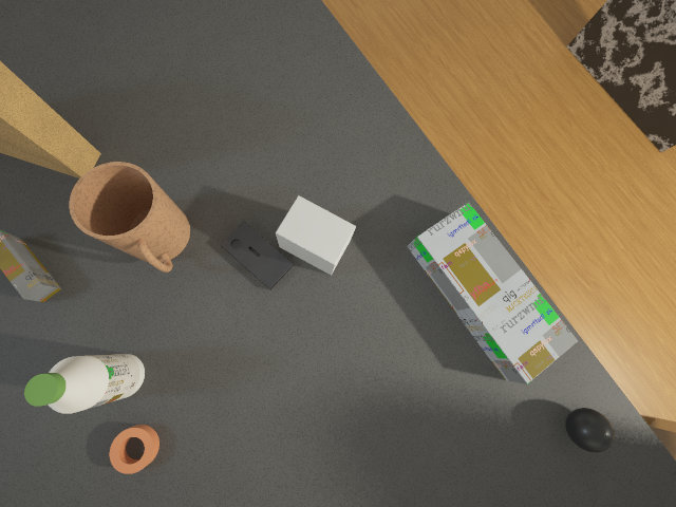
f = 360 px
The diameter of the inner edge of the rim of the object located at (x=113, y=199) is 9.0 centimetres.
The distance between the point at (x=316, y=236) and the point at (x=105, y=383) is 30.3 centimetres.
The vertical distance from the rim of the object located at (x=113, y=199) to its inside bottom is 13.1 centimetres.
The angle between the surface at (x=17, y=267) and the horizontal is 0 degrees.
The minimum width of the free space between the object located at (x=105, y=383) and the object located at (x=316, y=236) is 25.4 centimetres.
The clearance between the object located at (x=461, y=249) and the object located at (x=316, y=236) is 9.3 centimetres.
